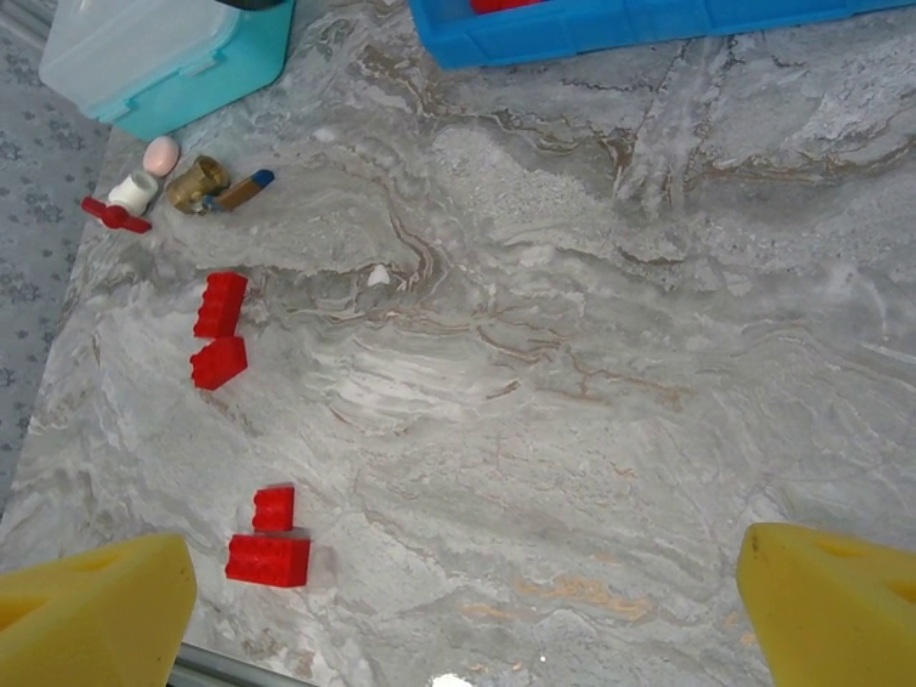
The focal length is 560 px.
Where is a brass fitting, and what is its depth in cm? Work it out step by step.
Pixel: (205, 179)
Opposite edges: (177, 208), (220, 165)
Size in pixels = √((220 − 177)² + (208 − 165)²) = 61 px
Physical size ≈ 6.4 cm
Depth = focal length × physical size ÷ size in pixels = 560 × 6.4 ÷ 61 = 58.8 cm
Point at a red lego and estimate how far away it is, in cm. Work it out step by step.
Pixel: (275, 561)
Opposite edges: (265, 584), (269, 537)
Size in pixels = √((269 − 265)² + (584 − 537)²) = 47 px
Physical size ≈ 3.2 cm
Depth = focal length × physical size ÷ size in pixels = 560 × 3.2 ÷ 47 = 38.1 cm
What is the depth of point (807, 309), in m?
0.281
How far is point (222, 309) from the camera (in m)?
0.502
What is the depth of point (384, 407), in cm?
40.2
